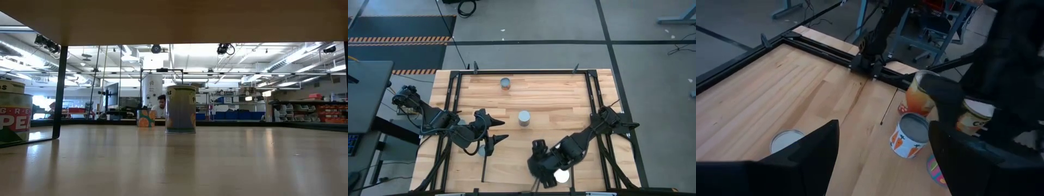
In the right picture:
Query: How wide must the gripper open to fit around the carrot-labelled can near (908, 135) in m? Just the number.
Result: 0.057
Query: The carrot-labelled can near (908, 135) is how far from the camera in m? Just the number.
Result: 0.298
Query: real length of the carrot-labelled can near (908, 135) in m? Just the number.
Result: 0.083
